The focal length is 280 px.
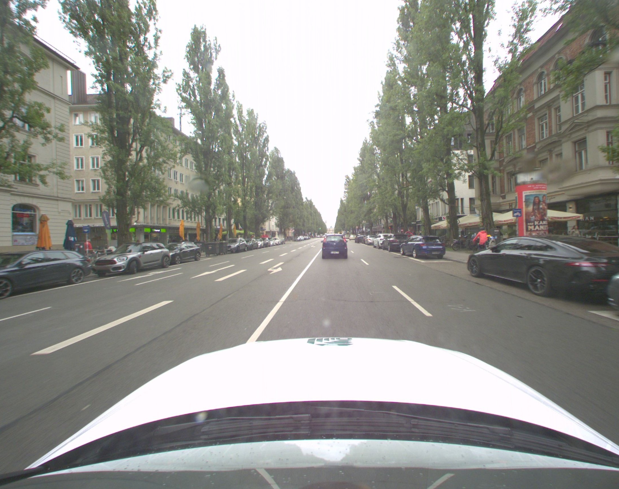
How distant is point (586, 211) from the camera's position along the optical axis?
59.9 ft

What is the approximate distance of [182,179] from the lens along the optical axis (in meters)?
44.7

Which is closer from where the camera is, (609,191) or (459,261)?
(459,261)

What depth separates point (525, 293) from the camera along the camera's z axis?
656 cm

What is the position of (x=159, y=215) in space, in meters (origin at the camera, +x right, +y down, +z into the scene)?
(-20.28, -4.00, 38.59)

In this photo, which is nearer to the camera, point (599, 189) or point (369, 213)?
point (599, 189)

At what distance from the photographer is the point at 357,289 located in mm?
7603

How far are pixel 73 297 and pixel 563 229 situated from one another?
34735 mm

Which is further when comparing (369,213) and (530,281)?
(369,213)

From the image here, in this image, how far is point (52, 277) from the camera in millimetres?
10756

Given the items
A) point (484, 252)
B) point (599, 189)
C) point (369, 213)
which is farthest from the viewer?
point (369, 213)

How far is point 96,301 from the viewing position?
7.76 meters

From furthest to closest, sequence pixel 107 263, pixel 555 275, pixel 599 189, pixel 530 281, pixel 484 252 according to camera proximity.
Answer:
1. pixel 599 189
2. pixel 107 263
3. pixel 484 252
4. pixel 530 281
5. pixel 555 275

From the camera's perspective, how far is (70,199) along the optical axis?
26025 mm

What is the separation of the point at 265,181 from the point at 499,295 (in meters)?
54.8

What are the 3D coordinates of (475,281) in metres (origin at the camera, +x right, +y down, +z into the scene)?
(5.29, 1.15, 8.50)

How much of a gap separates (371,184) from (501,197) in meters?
16.4

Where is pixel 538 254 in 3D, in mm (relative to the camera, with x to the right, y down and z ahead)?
(5702, 253, 6503)

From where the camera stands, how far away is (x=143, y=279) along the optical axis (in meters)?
12.2

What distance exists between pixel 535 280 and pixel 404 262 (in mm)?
7939

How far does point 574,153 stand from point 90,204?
47697 mm

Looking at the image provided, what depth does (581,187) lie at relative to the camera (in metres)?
16.5

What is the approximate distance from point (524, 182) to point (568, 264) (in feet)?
35.3
